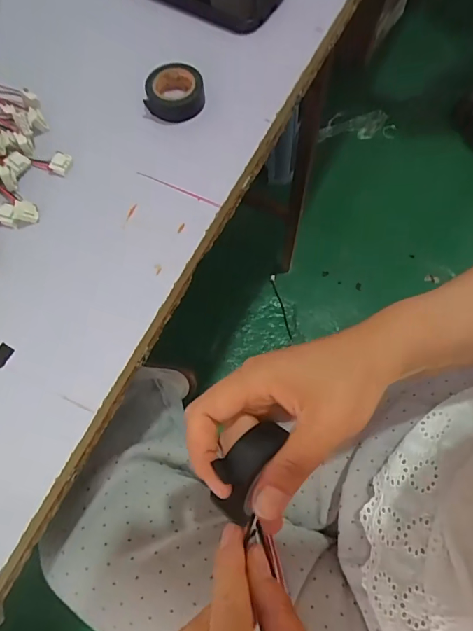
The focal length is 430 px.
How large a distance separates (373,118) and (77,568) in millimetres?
1651

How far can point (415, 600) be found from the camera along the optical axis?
1.047 feet

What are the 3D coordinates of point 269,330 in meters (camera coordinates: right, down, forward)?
(0.094, 0.042, 1.201)

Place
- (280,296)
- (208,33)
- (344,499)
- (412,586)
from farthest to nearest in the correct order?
(280,296) > (208,33) > (344,499) > (412,586)

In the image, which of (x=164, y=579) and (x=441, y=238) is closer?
(x=164, y=579)

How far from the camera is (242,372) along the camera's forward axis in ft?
0.812

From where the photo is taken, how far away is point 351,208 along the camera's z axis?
1.599m

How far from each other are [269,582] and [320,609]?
216mm

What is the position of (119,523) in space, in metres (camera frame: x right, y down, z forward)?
(-0.105, 0.187, 0.382)

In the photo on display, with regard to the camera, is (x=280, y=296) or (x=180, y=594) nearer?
(x=180, y=594)

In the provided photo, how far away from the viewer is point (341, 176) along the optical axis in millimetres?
1542

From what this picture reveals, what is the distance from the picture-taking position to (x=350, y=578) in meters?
0.381

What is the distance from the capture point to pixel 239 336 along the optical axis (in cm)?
119.6

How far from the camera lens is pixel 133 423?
51.4 centimetres

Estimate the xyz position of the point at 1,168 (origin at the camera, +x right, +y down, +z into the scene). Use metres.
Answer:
(-0.190, -0.119, 0.351)

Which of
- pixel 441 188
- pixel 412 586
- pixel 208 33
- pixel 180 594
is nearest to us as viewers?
pixel 412 586

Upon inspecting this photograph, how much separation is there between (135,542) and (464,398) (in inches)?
12.77

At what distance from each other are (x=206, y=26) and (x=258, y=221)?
30.35 inches

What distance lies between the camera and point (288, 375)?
0.245m

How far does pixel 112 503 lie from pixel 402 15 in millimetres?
2232

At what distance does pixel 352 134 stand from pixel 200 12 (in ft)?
4.008

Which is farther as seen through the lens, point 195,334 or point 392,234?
point 392,234

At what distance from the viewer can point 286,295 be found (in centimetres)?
123.9
